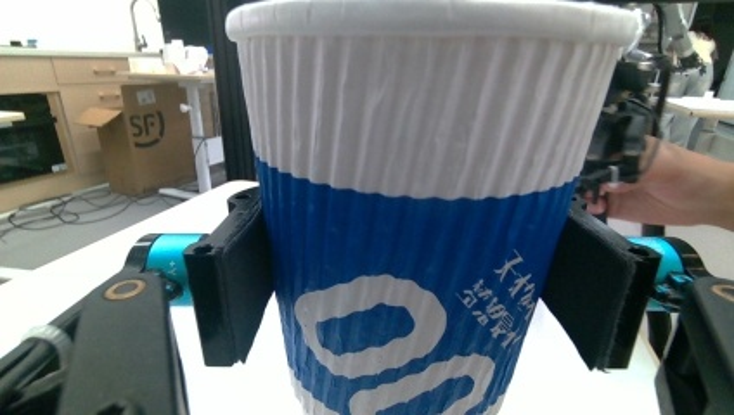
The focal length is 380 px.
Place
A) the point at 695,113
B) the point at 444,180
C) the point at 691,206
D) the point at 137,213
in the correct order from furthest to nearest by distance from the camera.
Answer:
1. the point at 695,113
2. the point at 137,213
3. the point at 691,206
4. the point at 444,180

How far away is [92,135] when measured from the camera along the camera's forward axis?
2377 millimetres

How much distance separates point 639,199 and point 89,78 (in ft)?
9.575

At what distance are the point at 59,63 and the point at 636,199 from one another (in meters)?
2.864

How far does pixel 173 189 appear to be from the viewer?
7.696 feet

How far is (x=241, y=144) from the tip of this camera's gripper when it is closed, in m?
1.310

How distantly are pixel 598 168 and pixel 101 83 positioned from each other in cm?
292.7

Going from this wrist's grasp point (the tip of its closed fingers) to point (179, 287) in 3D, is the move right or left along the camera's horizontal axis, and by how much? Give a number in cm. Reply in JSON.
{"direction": "left", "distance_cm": 5.0}

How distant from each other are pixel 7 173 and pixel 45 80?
0.563 metres

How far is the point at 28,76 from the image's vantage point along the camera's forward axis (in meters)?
2.051

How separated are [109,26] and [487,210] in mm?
3696

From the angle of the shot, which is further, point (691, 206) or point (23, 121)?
point (23, 121)

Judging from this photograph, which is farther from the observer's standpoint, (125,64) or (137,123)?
(125,64)

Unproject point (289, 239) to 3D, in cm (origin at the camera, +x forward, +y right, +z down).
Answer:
(7.5, -1.5, 0.6)

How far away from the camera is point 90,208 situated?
2.106 meters

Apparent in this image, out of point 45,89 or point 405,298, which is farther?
point 45,89

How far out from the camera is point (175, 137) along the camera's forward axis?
7.856 feet

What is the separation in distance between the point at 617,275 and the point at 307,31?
68mm

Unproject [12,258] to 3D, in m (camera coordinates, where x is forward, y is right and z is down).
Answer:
(1.592, -1.511, 0.221)

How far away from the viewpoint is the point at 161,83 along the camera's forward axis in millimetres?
2250

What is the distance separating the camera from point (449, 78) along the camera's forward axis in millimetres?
50

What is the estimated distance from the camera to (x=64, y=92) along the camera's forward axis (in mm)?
2209

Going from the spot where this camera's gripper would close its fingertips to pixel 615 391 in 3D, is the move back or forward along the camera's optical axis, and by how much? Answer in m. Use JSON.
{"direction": "forward", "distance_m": 0.132}

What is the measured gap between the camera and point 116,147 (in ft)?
7.234

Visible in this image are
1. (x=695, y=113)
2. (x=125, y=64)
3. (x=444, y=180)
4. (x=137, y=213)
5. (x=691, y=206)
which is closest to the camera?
(x=444, y=180)

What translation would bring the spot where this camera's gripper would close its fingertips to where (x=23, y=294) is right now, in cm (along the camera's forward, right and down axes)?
(21.0, -30.7, 6.9)

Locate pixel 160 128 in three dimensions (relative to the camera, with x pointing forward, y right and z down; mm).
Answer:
(2294, -1271, -480)
